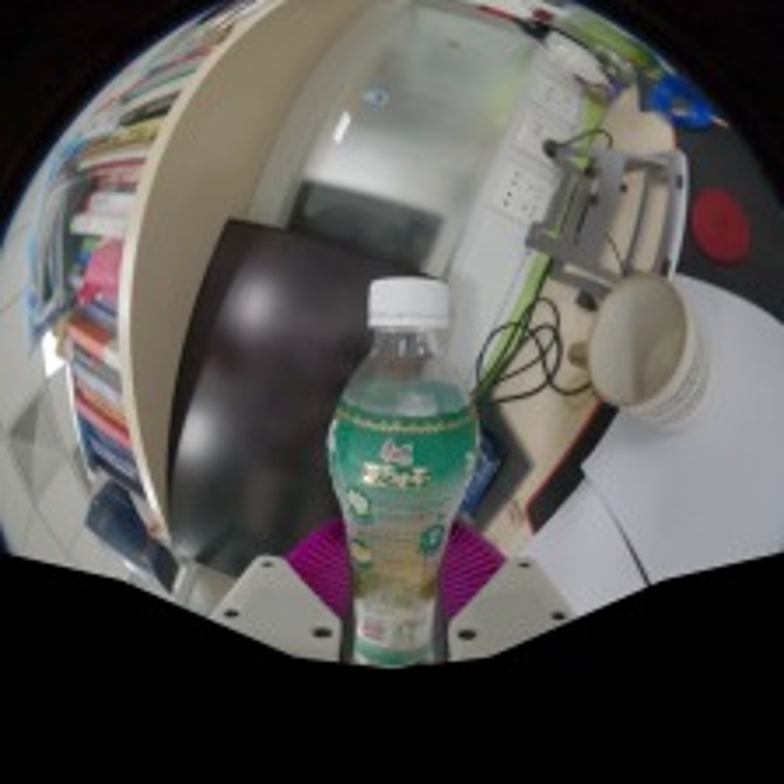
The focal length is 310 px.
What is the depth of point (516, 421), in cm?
40.6
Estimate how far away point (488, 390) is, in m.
0.475
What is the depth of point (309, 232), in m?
0.405
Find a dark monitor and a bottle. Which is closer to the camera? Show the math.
Dark monitor: pixel (278, 323), depth ≈ 35.5 cm
Bottle: pixel (404, 435), depth ≈ 9.3 cm
Compare the depths: 9.3 < 35.5
Answer: bottle
